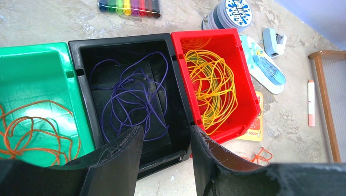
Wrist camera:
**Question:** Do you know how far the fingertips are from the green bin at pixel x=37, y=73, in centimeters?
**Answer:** roughly 18.0cm

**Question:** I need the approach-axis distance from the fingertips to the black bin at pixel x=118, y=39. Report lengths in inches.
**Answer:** Estimated 4.2in.

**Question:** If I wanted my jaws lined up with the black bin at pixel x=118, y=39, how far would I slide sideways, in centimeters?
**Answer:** Probably 5.8cm to the left.

